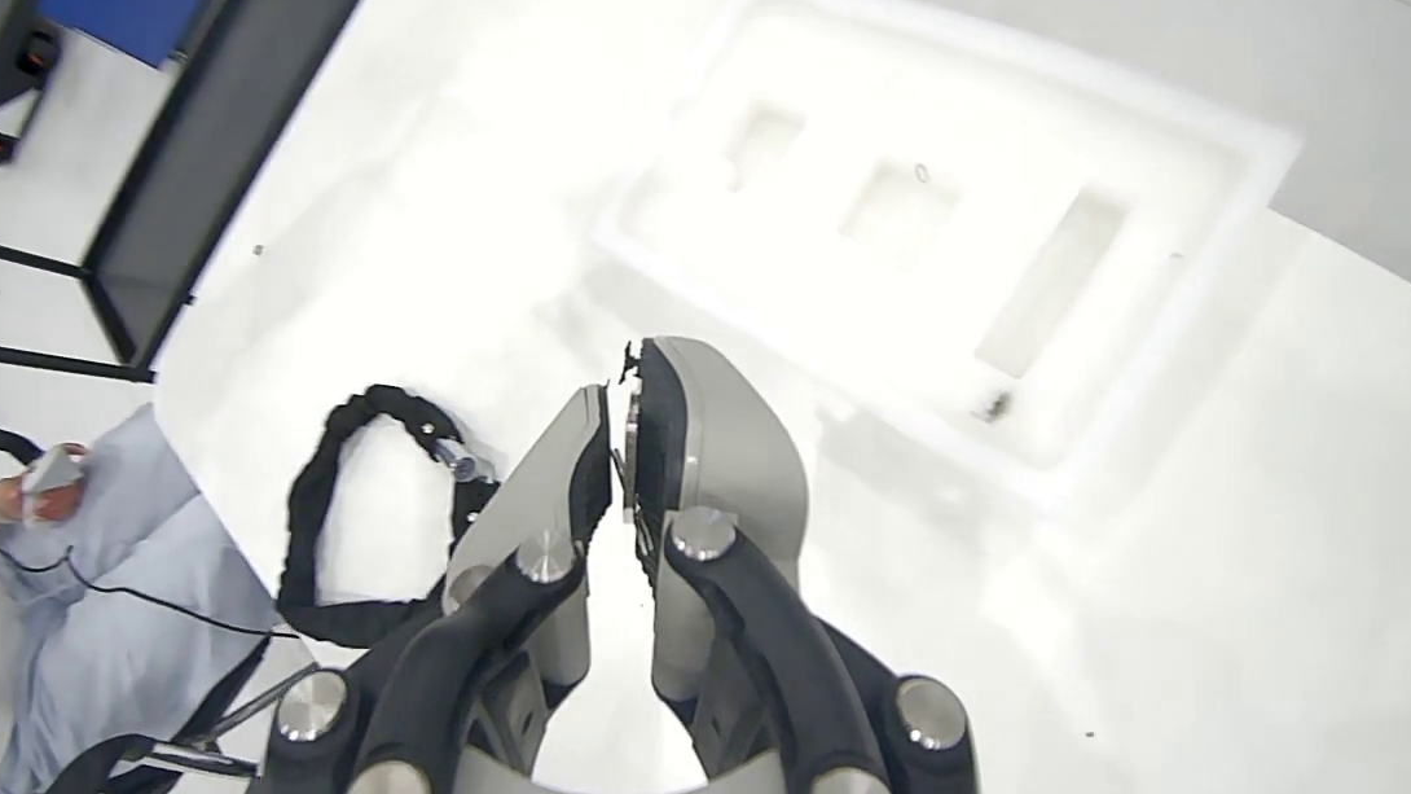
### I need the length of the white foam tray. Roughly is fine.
309 mm.

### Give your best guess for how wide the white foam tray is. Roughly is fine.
206 mm.

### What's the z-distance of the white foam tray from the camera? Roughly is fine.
316 mm.

